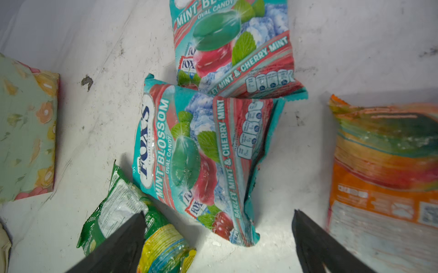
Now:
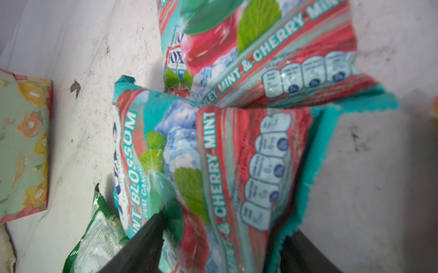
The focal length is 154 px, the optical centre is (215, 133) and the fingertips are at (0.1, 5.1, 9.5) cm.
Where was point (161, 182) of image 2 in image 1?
[187, 143]
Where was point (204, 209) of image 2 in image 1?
[216, 153]
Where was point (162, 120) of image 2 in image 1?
[189, 104]
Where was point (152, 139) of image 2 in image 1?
[182, 116]
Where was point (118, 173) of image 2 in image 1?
[147, 143]
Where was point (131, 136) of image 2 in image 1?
[164, 115]
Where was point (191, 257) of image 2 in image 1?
[203, 189]
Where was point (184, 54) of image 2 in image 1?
[195, 62]
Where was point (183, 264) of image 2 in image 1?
[197, 197]
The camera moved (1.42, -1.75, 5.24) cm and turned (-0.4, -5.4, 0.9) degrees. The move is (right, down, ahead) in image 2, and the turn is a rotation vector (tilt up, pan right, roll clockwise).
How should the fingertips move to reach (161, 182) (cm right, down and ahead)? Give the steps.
Same point in image 1: (187, 143)
Lens distortion: small
Without the rotation = (187, 143) rotated by (0.4, 5.4, -0.9) degrees = (202, 142)
Shift in x = 202 − 161 = 41 px
Pixels from centre = 202 − 215 = -13 px
Depth = (focal length × move right − pixels from centre × move ahead) / shift = (154 × 1.42 − (-13) × 5.24) / 41 = (218.68 − (-68.12)) / 41 = 286.8 / 41 = 7.0 cm
Right of the camera = (x − centre x) × depth / focal length = (161 − 215) × 7.0 / 154 = -2.5 cm
Down from the camera = (y − centre y) × depth / focal length = (182 − 133) × 7.0 / 154 = 2.2 cm
From the fingertips = (right, down, depth) − fingertips = (-2.5, 2.2, 7.0) − (0.1, 5.1, 9.5) = (-2.6, -2.9, -2.5) cm
Is that point where the fingertips would close? no
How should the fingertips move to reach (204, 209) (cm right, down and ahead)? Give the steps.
Same point in image 1: (216, 153)
Lens distortion: small
Without the rotation = (216, 153) rotated by (0.4, 5.4, -0.9) degrees = (231, 152)
Shift in y = 152 − 209 = -57 px
Pixels from centre = 152 − 133 = 19 px
Depth = (focal length × move down − pixels from centre × move ahead) / shift = (154 × (-1.75) − 19 × 5.24) / (-57) = (-269.5 − 99.56) / (-57) = -369.06 / (-57) = 6.5 cm
Right of the camera ≈ -0.5 cm
Down from the camera ≈ 3.0 cm
From the fingertips = (right, down, depth) − fingertips = (-0.5, 3.0, 6.5) − (0.1, 5.1, 9.5) = (-0.6, -2.1, -3.0) cm
Is that point where the fingertips would close? no
